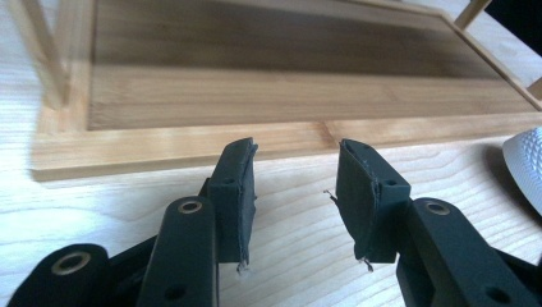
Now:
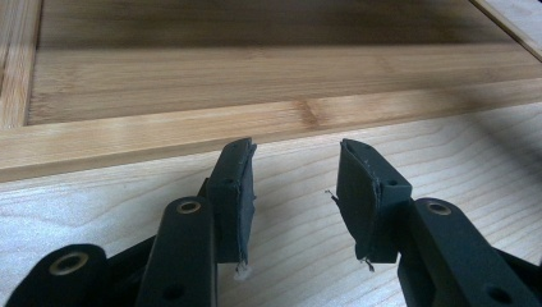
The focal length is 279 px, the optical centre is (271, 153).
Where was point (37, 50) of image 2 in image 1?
[94, 64]
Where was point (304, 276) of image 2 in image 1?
[324, 275]
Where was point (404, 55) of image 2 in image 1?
[407, 86]
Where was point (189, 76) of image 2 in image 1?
[222, 94]
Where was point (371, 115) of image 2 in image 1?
[379, 138]
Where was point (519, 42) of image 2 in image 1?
[506, 79]
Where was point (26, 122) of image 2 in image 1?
[87, 127]
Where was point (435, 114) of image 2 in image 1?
[434, 140]
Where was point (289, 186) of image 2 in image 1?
[310, 196]
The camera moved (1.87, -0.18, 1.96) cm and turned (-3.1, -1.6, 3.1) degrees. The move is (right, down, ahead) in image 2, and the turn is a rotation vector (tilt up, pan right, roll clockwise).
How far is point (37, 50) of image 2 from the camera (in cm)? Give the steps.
Same point in image 1: (94, 64)
Lens distortion: small
With the camera's turn undone = (94, 64) rotated by (3.1, 1.6, -3.1) degrees = (97, 58)
Parallax in x = 97 - 37 = 60 px
Pixels from centre = 97 - 271 = -174 px
Depth = (focal length * move right - pixels from centre * move ahead) / parallax = (279 * 1.87 - (-174) * 1.96) / 60 = (521.73 - (-341.04)) / 60 = 862.77 / 60 = 14.4 cm
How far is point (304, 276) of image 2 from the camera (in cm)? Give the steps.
Same point in image 1: (324, 275)
Lens distortion: small
With the camera's turn undone = (324, 275) rotated by (3.1, 1.6, -3.1) degrees = (337, 255)
Parallax in x = 337 - 304 = 33 px
Pixels from centre = 337 - 271 = 66 px
Depth = (focal length * move right - pixels from centre * move ahead) / parallax = (279 * 1.87 - 66 * 1.96) / 33 = (521.73 - 129.36) / 33 = 392.37 / 33 = 11.9 cm
